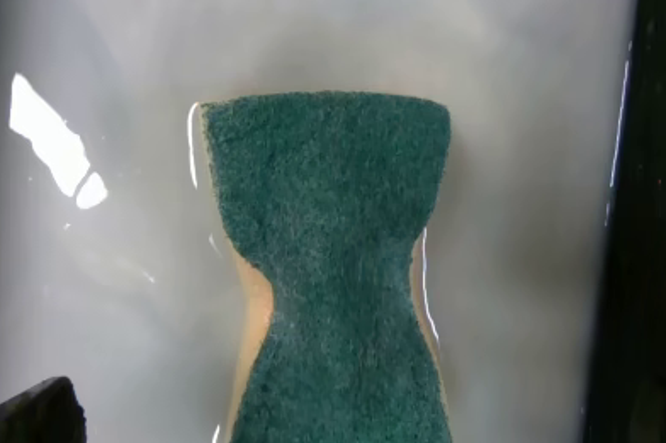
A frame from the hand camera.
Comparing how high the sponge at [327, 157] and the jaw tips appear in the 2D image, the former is higher.
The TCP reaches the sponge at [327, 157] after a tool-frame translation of 6 mm left, 31 mm up and 40 mm forward.
